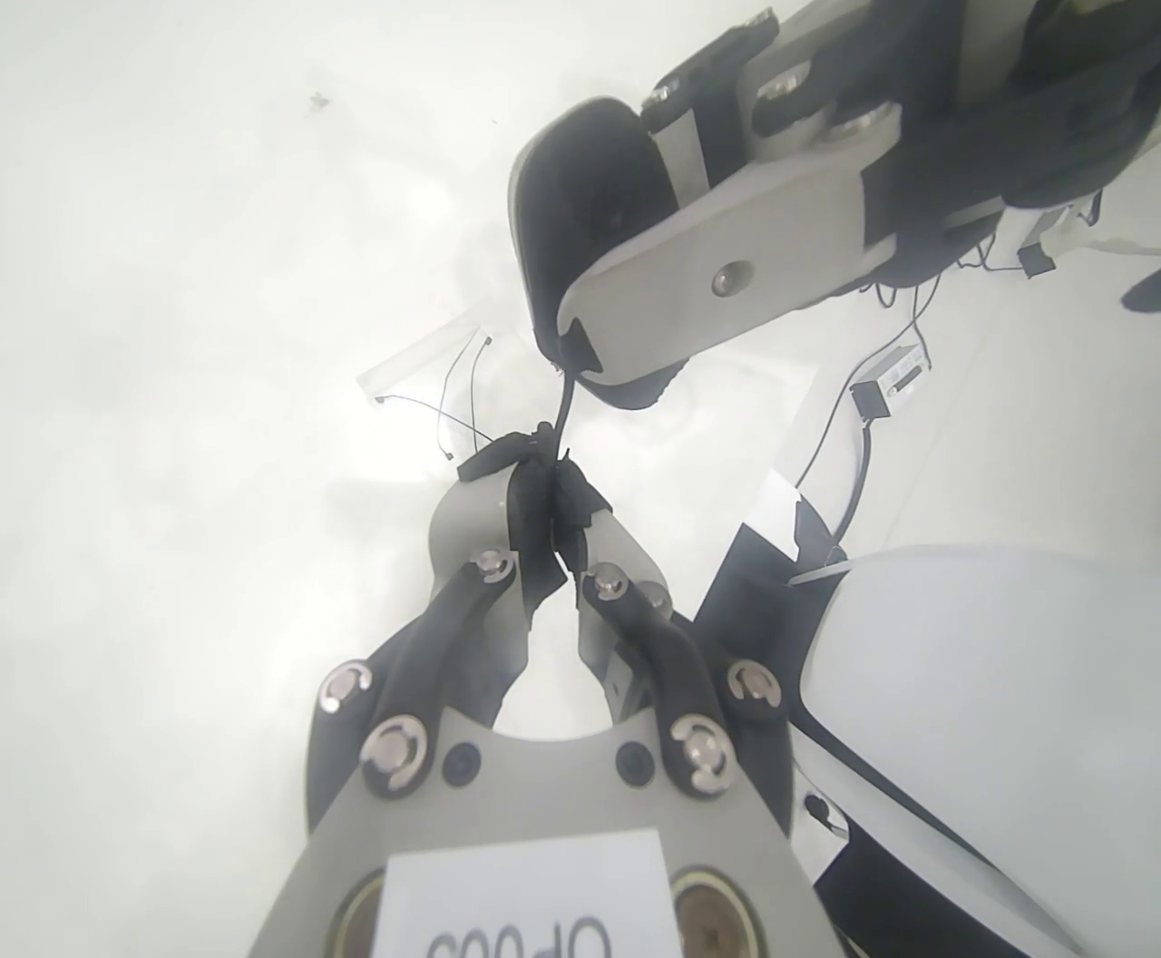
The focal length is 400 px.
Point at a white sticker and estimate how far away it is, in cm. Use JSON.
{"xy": [590, 896], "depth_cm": 4.6}
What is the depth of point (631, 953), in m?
0.042
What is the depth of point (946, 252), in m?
0.071
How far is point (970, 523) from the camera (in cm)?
157.0
